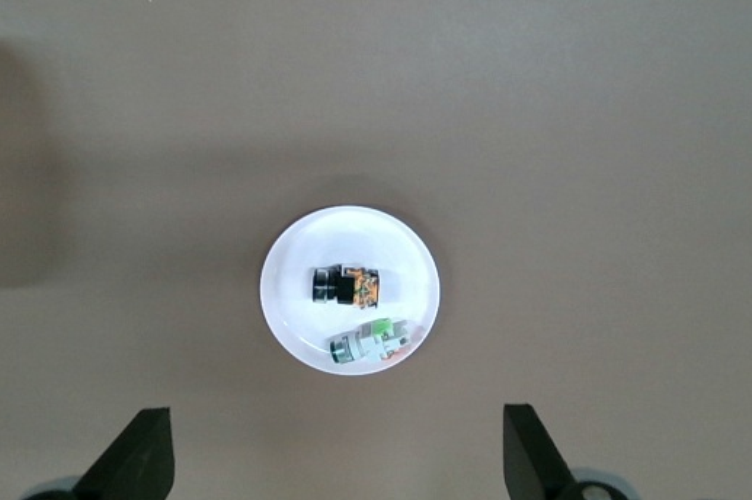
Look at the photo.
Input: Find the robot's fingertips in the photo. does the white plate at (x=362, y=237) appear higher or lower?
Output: higher
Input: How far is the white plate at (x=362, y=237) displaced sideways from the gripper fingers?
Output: right 3 millimeters
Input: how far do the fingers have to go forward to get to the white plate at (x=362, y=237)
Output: 417 millimeters
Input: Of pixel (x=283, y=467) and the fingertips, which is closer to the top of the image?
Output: the fingertips
